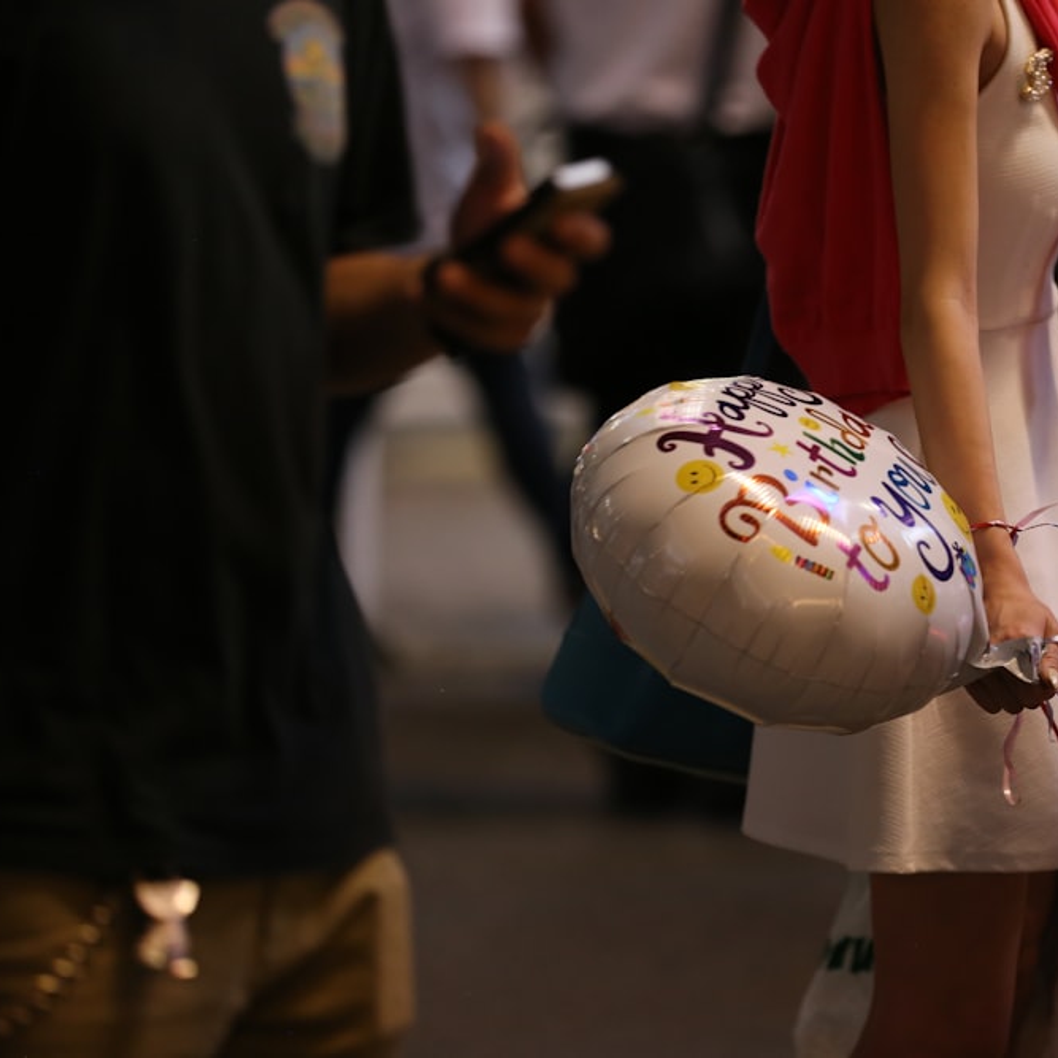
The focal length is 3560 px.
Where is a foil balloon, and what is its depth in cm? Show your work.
Location: (778, 554)
Opposite edges: (584, 449), (974, 671)
Apparent size = √((974 - 584)² + (671 - 449)²) = 449 px
Physical size ≈ 41.3 cm
Distance from the camera = focal length × physical size / apparent size = 3560 × 41.3 / 449 = 327.5 cm
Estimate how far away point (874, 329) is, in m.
3.622
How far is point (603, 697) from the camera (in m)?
3.922
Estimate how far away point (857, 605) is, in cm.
322.9
